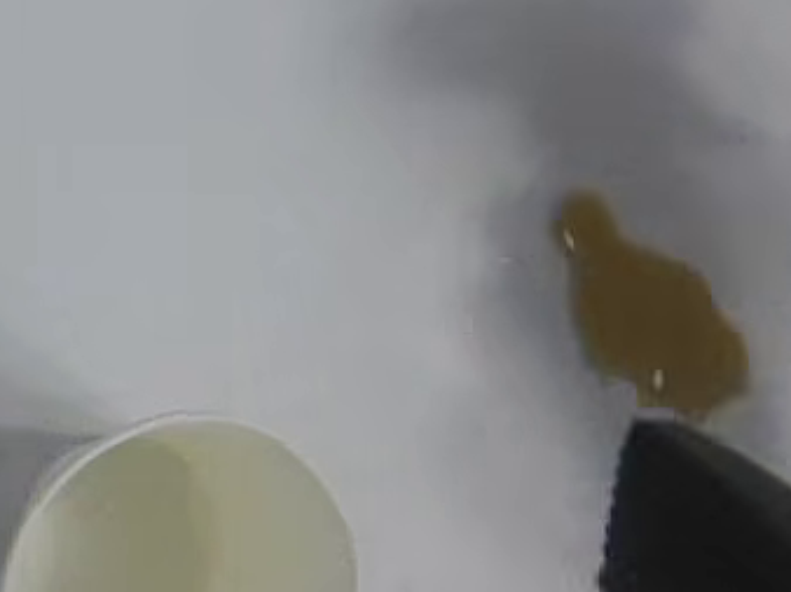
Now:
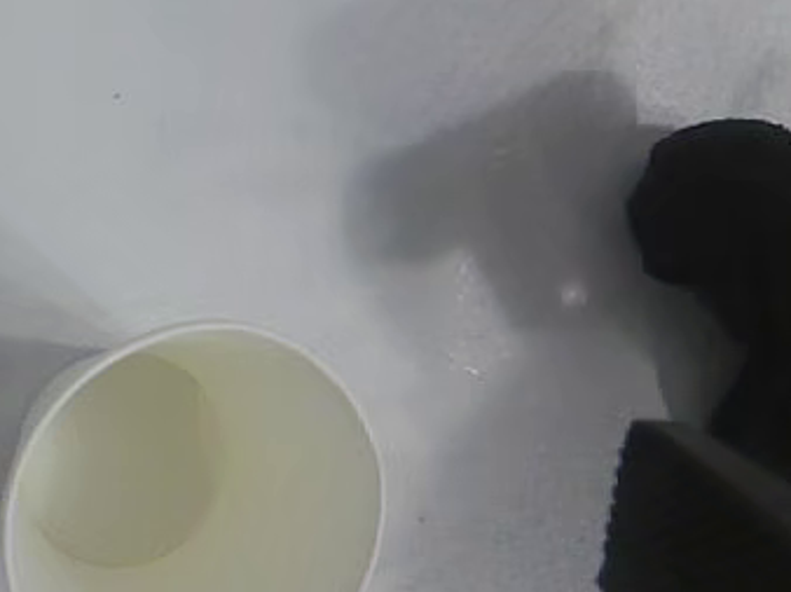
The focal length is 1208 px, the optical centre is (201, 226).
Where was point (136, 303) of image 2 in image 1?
[128, 391]
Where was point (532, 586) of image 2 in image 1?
out of view
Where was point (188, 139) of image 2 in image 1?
[176, 234]
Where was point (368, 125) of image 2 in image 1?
[348, 218]
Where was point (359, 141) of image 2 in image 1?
[339, 233]
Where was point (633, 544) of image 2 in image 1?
on the gripper
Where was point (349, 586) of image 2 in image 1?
out of view
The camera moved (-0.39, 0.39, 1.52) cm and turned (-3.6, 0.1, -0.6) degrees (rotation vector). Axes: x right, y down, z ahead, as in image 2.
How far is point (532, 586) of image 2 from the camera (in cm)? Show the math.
In image 1: out of view, so can't triangulate
Depth by eye ≈ 32.4 cm
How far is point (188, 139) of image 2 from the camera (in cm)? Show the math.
In image 1: (176, 234)
Lens distortion: small
Corrected for the turn = (176, 234) rotated by (3.6, -0.1, 0.6) degrees = (174, 158)
Parallax in y = 158 − 139 = 19 px
Pixels from centre = 158 − 226 = -68 px
Depth = (focal length × move down − pixels from centre × move ahead) ÷ parallax = (1208 × 0.39 − (-68) × 1.52) ÷ 19 = (471.12 − (-103.36)) ÷ 19 = 574.48 ÷ 19 = 30.2 cm
